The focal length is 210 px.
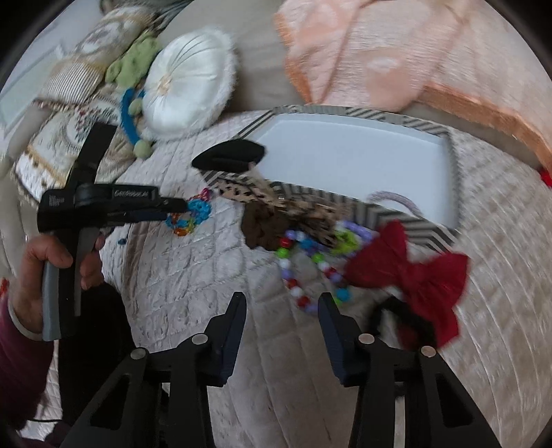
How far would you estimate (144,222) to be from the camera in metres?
0.30

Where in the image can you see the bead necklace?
[310,265]

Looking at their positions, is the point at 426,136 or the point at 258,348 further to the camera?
the point at 426,136

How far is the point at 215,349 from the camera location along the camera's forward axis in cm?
7.4

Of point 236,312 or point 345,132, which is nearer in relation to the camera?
point 236,312

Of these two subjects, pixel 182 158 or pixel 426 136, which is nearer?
pixel 426 136

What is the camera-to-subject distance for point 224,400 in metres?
0.13

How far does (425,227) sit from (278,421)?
191mm

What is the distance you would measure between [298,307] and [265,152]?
0.24 metres

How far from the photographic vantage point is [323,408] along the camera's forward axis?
4.48 inches

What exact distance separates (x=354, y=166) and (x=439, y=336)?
0.719ft

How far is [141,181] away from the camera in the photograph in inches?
16.73

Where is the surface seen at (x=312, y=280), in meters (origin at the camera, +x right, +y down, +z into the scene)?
(0.030, 0.030, 0.178)

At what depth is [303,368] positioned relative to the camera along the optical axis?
5.33 inches

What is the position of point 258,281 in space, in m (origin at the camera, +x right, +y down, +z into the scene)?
(-0.017, 0.033, 0.190)

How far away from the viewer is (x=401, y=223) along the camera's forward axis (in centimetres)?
15.8

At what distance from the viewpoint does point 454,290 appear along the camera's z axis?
0.11 m

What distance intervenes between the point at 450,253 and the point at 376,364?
11.5cm
